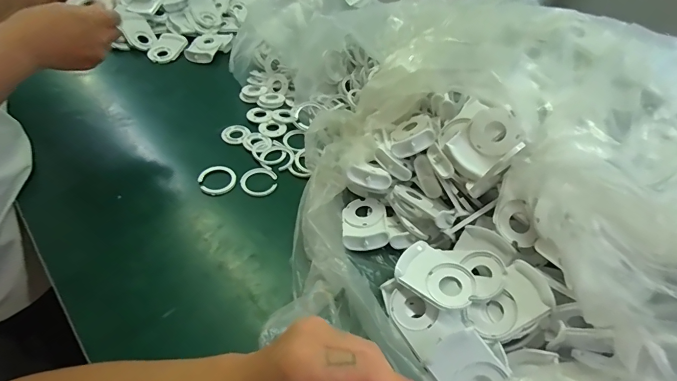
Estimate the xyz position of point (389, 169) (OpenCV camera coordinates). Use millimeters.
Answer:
(67, -28, 493)

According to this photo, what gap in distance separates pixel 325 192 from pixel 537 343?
0.28m

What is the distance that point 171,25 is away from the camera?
31.73 inches

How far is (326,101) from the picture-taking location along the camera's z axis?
64.7cm

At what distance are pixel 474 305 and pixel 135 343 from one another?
0.36 meters

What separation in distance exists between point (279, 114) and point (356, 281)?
1.162 feet

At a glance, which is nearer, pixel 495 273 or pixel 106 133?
pixel 495 273

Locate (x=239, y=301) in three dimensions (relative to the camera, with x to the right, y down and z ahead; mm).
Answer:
(-112, 125, 428)

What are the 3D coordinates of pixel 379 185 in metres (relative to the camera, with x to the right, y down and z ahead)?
(0.054, -0.006, 0.492)

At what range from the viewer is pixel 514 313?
37.2 cm

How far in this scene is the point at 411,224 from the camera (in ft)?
1.58

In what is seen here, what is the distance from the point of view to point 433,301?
394mm

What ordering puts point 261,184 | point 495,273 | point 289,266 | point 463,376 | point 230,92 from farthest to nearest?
point 230,92 → point 261,184 → point 289,266 → point 495,273 → point 463,376

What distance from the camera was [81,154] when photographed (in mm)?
576

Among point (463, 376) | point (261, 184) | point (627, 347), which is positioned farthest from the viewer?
point (261, 184)

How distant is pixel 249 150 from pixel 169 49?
1.154 ft

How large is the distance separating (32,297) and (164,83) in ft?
1.36

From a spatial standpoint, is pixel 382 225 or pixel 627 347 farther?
pixel 382 225

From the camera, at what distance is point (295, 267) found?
452mm

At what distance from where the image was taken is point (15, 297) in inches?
20.52

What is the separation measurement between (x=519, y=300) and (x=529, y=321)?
2.1 cm

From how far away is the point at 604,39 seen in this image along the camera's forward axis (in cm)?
47.9

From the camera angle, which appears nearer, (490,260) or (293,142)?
(490,260)
